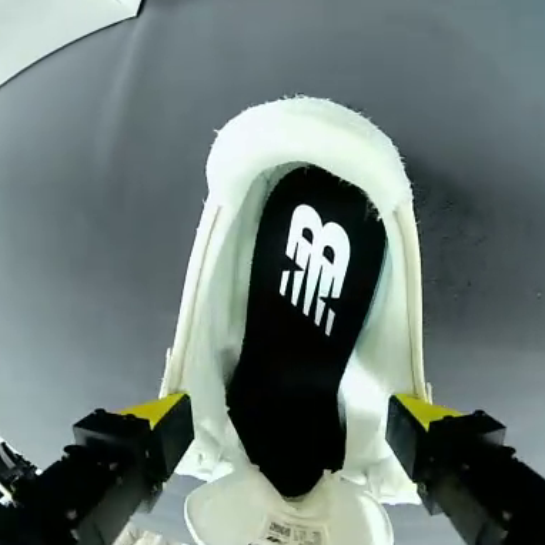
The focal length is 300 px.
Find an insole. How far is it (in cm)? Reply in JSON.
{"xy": [321, 237], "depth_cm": 12.9}
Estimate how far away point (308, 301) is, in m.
0.141
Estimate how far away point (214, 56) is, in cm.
14.2
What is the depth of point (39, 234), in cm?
19.5
